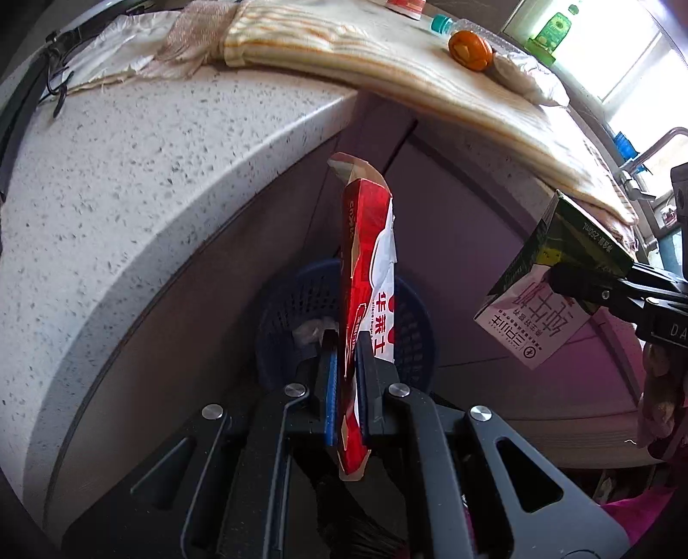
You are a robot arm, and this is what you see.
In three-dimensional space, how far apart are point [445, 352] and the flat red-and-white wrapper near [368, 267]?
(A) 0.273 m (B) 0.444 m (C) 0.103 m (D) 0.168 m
B
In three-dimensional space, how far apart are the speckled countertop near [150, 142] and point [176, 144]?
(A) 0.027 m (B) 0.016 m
B
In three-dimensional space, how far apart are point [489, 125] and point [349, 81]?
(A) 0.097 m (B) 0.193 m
A
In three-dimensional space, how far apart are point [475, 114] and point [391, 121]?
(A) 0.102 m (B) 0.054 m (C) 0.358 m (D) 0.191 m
A
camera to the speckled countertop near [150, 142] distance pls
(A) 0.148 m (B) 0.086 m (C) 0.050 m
B
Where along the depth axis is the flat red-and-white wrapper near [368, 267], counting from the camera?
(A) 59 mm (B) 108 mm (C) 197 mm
B
